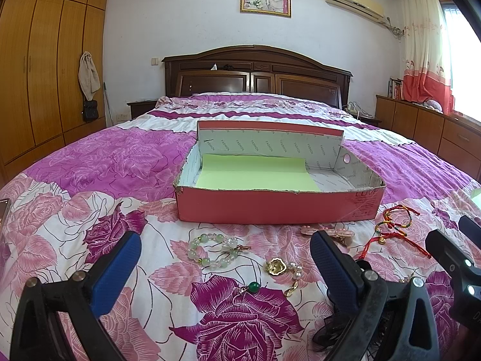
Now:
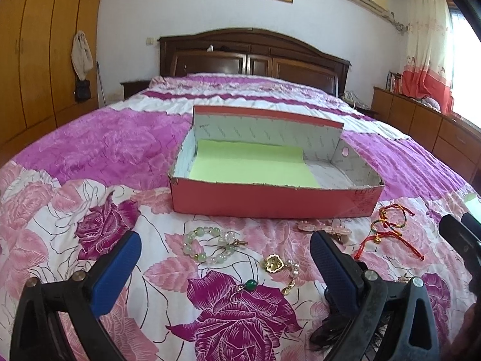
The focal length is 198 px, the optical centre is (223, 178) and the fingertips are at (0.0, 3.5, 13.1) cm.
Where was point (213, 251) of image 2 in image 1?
[217, 256]
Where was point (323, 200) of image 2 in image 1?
[324, 203]
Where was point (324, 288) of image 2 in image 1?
[326, 289]
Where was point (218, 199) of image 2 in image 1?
[221, 205]
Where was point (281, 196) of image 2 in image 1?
[282, 201]
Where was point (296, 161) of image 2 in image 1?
[298, 171]
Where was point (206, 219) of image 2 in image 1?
[211, 227]
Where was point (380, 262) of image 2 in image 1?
[385, 262]
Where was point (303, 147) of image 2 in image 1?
[305, 157]
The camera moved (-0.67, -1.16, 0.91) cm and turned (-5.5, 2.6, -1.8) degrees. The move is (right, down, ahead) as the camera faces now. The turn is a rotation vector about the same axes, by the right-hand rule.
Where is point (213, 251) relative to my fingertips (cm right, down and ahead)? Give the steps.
In image 1: (217, 256)
Lens distortion: small
Without the rotation = (217, 256) rotated by (5.5, -2.6, 1.8) degrees = (206, 235)
Parallax in y = 235 - 251 = -16 px
Pixels from centre = 235 - 178 = 57 px
Depth = (focal length * move down - pixels from centre * move ahead) / parallax = (198 * (-1.16) - 57 * 0.91) / (-16) = (-229.68 - 51.87) / (-16) = -281.55 / (-16) = 17.6 cm
Right of the camera ~ -0.9 cm
Down from the camera ~ 6.8 cm
Offset = (right, down, depth) - fingertips = (-0.9, 6.8, 17.6) - (0.0, 3.5, 13.1) = (-0.9, 3.3, 4.5) cm
Would the fingertips close on that exact spot? no
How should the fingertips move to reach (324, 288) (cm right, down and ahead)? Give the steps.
In image 1: (326, 289)
Lens distortion: large, but it has little effect on this depth
Without the rotation = (326, 289) rotated by (5.5, -2.6, 1.8) degrees = (307, 266)
Parallax in y = 266 - 288 = -22 px
Pixels from centre = 266 - 178 = 88 px
Depth = (focal length * move down - pixels from centre * move ahead) / parallax = (198 * (-1.16) - 88 * 0.91) / (-22) = (-229.68 - 80.08) / (-22) = -309.76 / (-22) = 14.1 cm
Right of the camera ~ 9.1 cm
Down from the camera ~ 9.9 cm
Offset = (right, down, depth) - fingertips = (9.1, 9.9, 14.1) - (0.0, 3.5, 13.1) = (9.1, 6.4, 1.0) cm
Would the fingertips close on that exact spot? no
